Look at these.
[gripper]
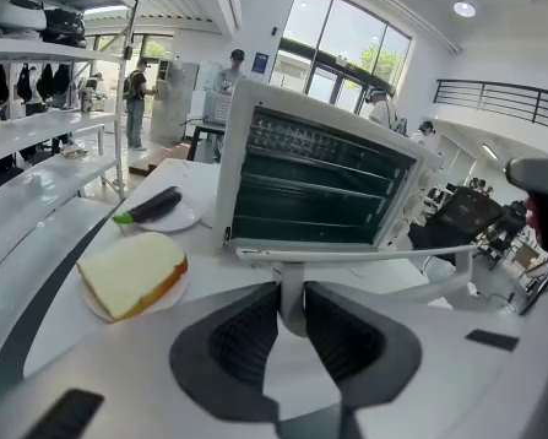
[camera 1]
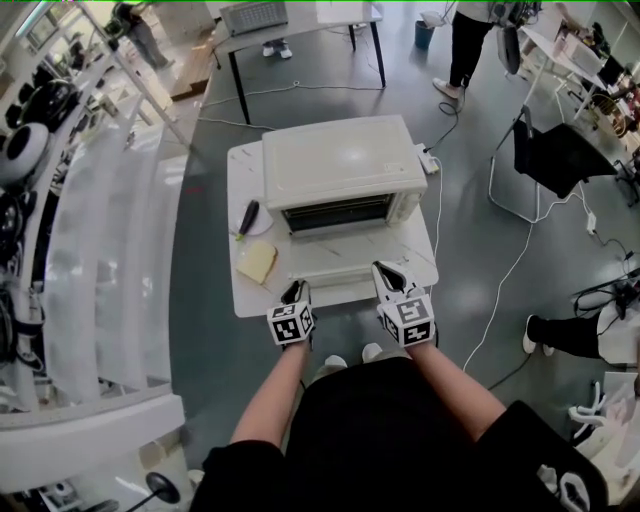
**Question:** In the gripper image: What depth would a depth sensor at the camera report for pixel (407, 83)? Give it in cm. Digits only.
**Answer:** 344.8

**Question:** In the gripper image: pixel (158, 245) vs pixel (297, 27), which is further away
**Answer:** pixel (297, 27)

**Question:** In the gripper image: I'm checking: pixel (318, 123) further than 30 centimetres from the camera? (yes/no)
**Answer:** no

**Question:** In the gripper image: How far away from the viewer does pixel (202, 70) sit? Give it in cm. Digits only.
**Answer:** 314.6

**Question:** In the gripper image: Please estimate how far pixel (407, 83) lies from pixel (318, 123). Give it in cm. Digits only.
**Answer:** 597.1

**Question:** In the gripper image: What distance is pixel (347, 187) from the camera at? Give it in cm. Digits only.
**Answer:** 32.4

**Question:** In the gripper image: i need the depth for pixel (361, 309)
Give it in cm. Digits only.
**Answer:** 7.4

